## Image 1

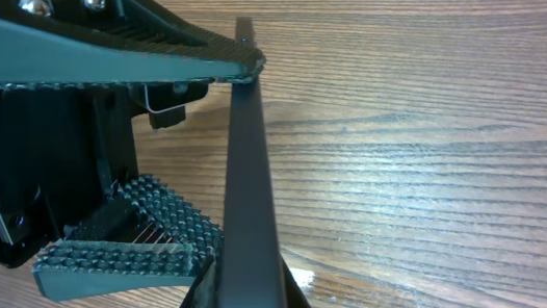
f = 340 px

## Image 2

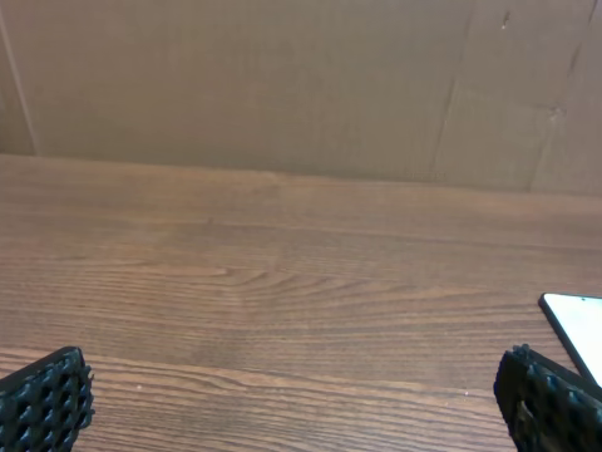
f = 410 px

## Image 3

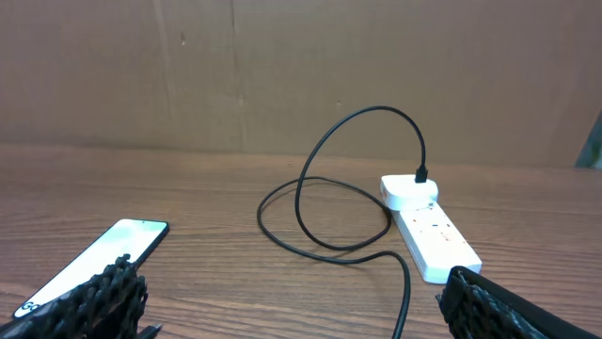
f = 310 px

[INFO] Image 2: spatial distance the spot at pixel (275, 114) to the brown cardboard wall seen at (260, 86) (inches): 1.7
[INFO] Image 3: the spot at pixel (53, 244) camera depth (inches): 14.9
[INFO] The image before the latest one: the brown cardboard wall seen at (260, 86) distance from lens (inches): 22.4
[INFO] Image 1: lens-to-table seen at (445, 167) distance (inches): 10.2
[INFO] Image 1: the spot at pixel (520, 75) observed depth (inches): 10.5
